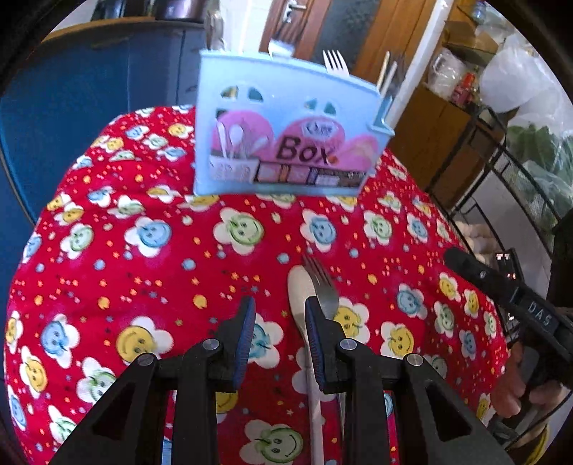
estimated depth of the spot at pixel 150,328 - 11.8 centimetres.
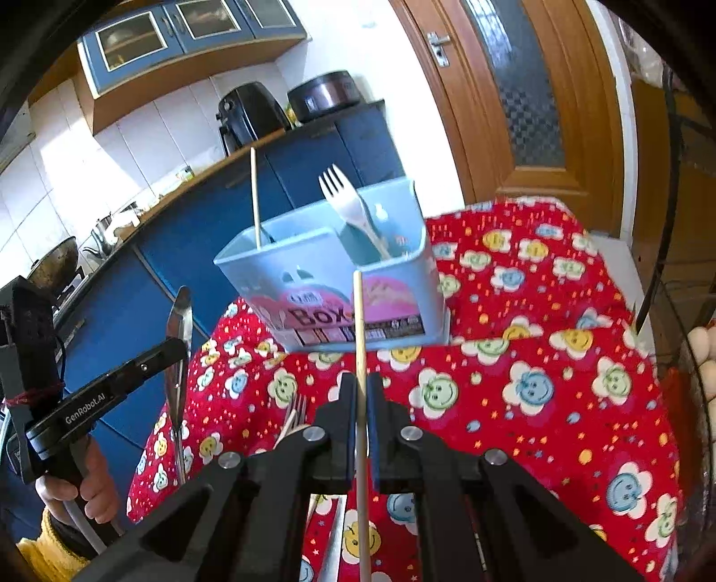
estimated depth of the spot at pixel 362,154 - 105.6 centimetres.
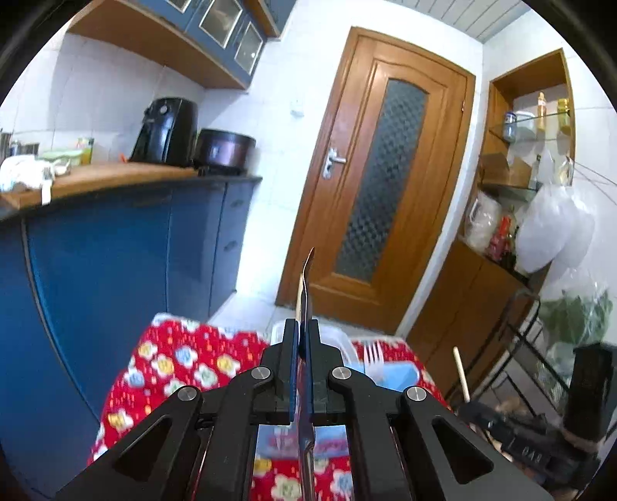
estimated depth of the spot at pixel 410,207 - 128.0 centimetres.
